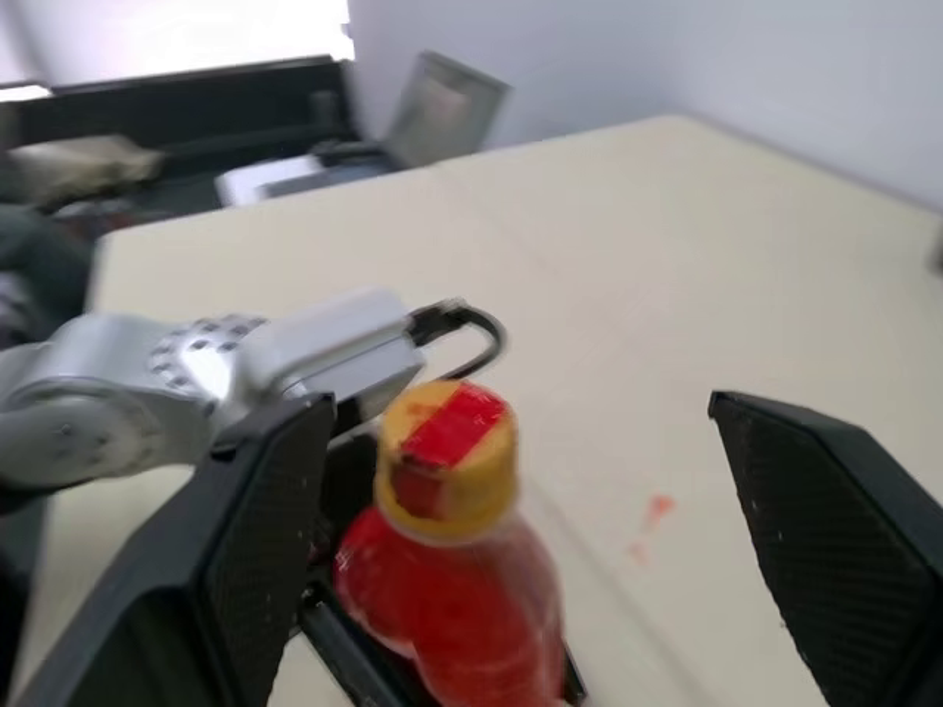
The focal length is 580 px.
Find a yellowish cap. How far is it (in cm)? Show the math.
Pixel: (447, 463)
Opposite edges: (445, 382), (445, 539)
Apparent size = 539 − 382 = 157 px
Actual size ≈ 3.0 cm
Depth = focal length × actual size ÷ apparent size = 580 × 3.0 ÷ 157 = 11.1 cm
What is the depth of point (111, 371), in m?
0.221
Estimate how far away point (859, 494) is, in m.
0.067
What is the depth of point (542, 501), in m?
0.330
